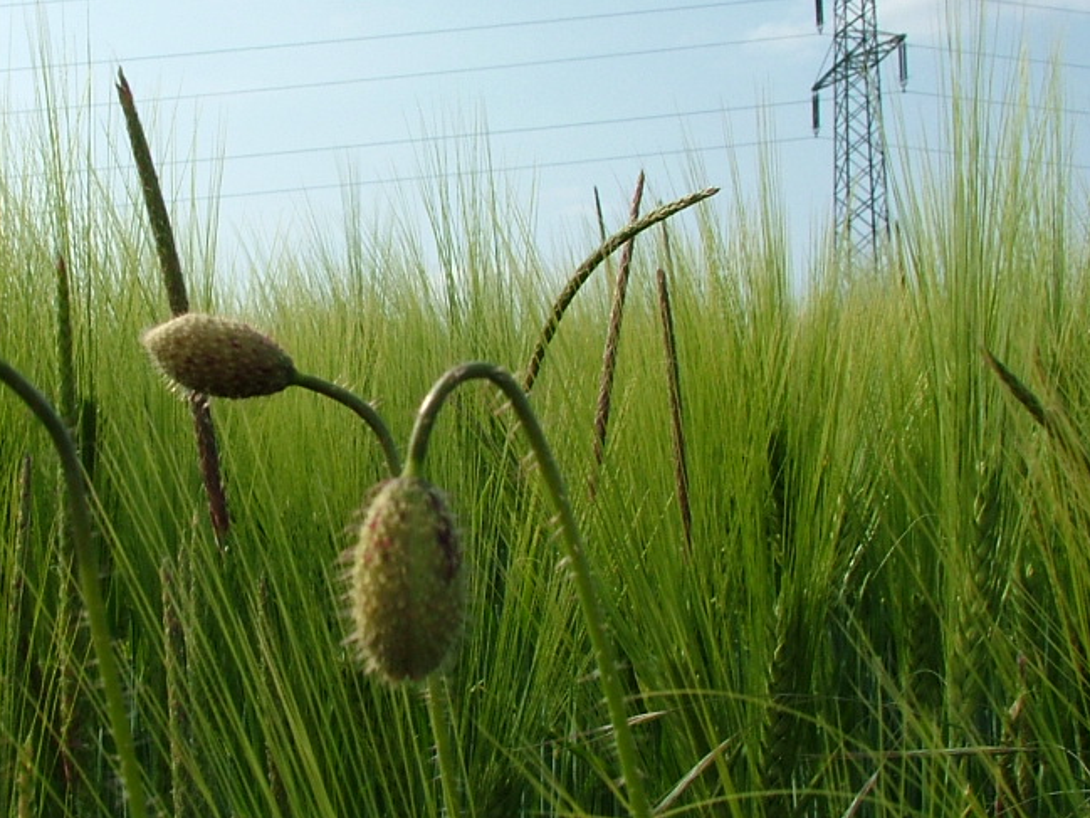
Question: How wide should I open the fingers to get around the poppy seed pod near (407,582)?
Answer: 0.5in

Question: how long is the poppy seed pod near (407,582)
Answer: 0.8in

